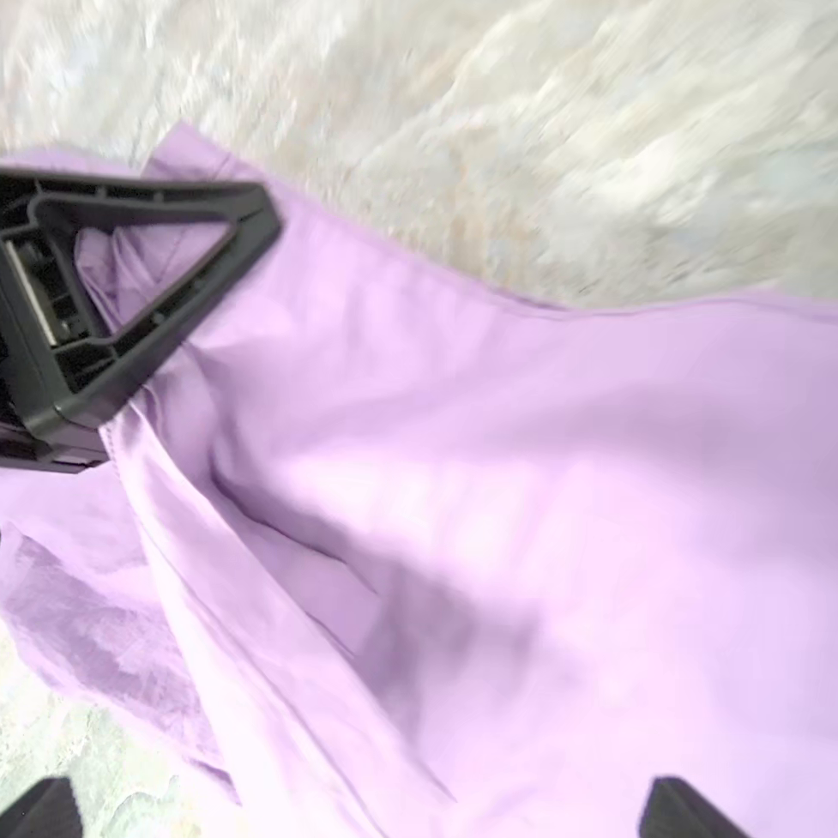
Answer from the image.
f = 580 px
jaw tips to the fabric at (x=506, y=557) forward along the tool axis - 9 centimetres
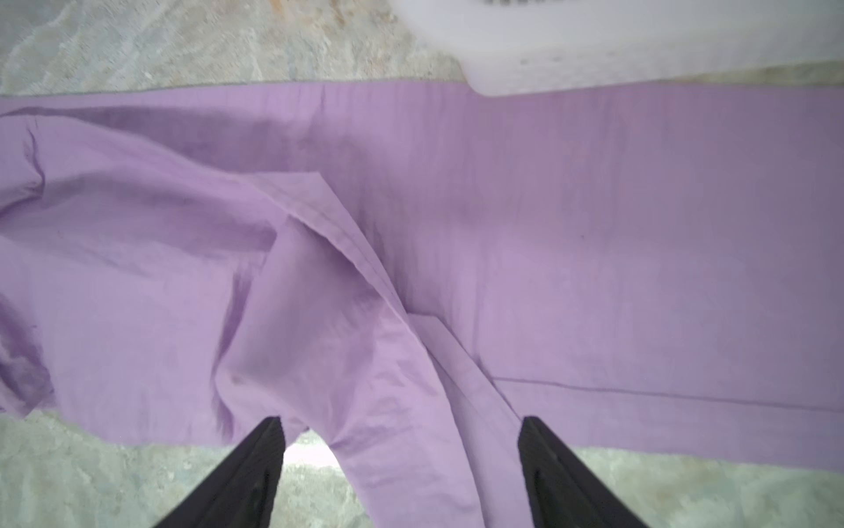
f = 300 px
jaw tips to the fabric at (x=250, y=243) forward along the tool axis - 12 centimetres
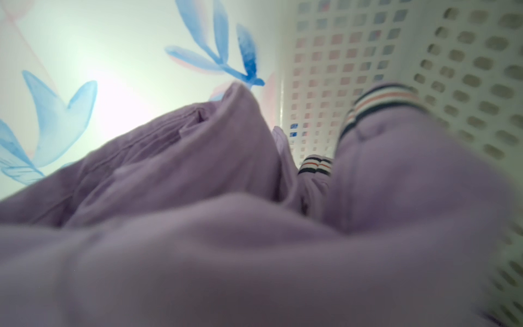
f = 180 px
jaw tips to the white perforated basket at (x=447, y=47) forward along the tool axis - 8 centimetres
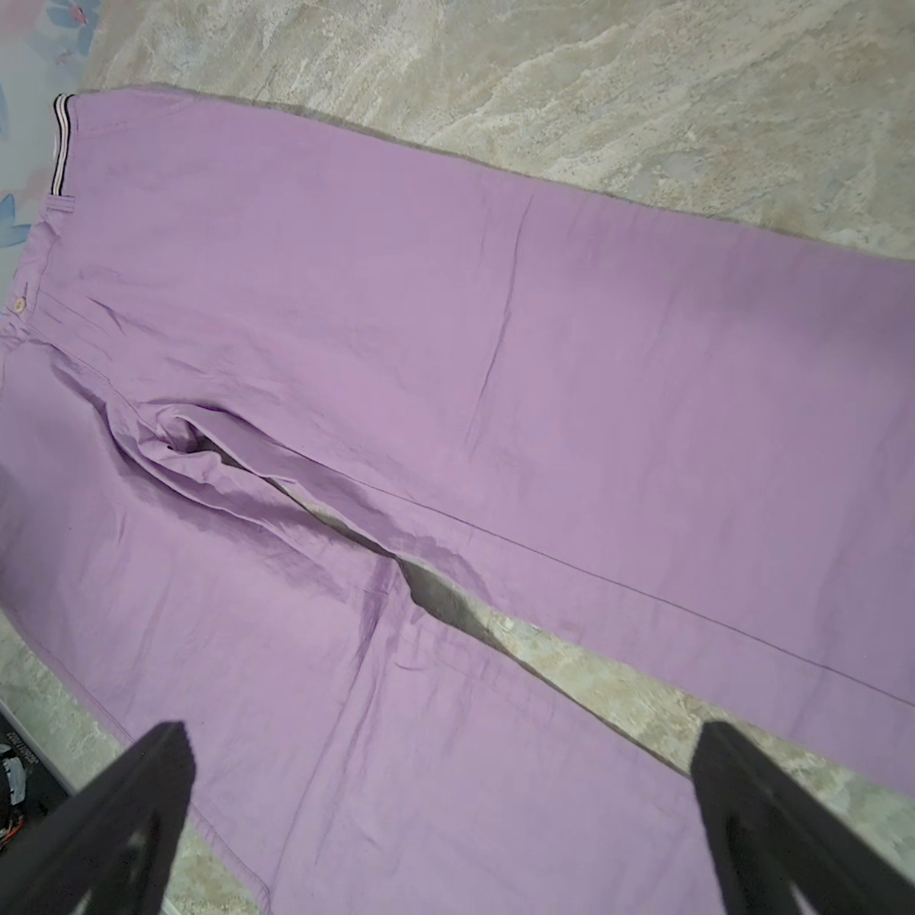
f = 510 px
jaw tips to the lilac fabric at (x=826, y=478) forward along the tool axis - 15 centimetres
